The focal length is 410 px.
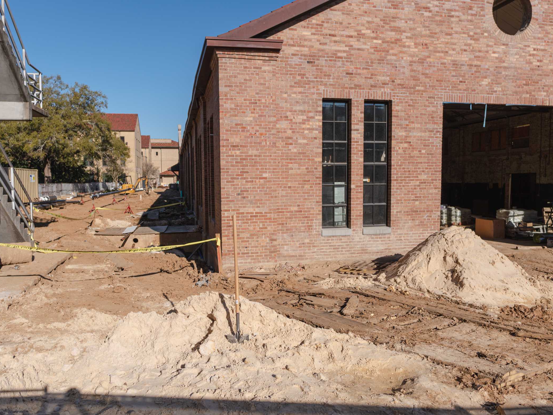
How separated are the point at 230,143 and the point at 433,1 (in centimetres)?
657

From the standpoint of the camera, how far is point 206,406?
4.19 m

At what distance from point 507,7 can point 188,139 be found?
19998mm

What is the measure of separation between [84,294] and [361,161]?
7380 millimetres

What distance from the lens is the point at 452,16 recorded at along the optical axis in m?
10.9

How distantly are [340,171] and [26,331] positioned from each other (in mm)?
7788

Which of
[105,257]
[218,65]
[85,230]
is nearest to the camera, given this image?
[218,65]

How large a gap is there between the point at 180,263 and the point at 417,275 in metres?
6.53

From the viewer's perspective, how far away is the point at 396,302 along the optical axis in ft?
25.6

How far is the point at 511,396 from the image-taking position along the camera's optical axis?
14.6 ft

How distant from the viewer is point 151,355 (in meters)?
5.34

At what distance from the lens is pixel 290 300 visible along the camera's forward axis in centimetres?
804

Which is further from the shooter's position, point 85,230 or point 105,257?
point 85,230

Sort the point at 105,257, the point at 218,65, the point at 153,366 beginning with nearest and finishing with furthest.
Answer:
the point at 153,366
the point at 218,65
the point at 105,257

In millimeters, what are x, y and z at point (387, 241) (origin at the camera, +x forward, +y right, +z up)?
(11091, 3013, -930)

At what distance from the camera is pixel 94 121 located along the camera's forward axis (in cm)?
4214

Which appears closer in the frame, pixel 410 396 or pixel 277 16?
pixel 410 396

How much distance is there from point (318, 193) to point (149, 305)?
4.90 metres

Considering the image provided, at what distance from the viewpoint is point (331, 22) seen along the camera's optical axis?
10215 millimetres

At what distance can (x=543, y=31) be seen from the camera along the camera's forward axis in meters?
11.5

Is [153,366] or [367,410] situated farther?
[153,366]

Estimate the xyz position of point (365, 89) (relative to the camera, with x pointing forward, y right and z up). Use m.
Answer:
(10.60, 2.31, 3.06)

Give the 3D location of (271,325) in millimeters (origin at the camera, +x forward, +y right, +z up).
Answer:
(6062, -80, -1756)
